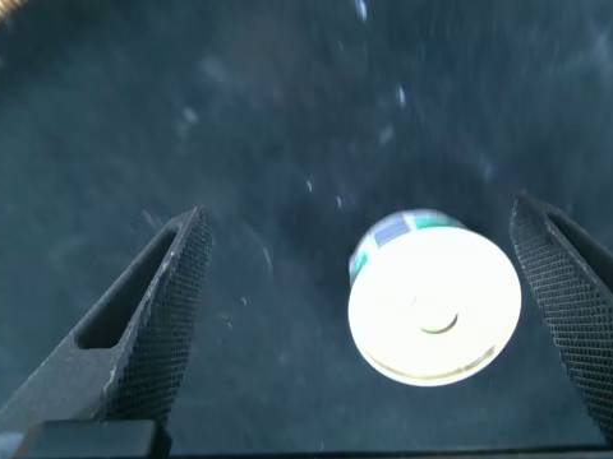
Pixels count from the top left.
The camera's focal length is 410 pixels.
1. Please give distance of the spot at pixel (x=337, y=413) from the can at (x=434, y=313). Give it in inches. Answer in JSON.
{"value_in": 3.5}
2. Where along the depth axis is the spot at pixel (x=337, y=413), counting from the camera? Give it in inches. Answer in JSON.
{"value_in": 8.3}
3. What is the Euclidean distance between the spot at pixel (x=374, y=58) and the spot at pixel (x=369, y=301)? Give it in inches. Answer in JSON.
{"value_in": 3.8}
4. How far is the spot at pixel (x=428, y=94) from where the picture was taken? Give it in inches. Answer in JSON.
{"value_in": 6.6}
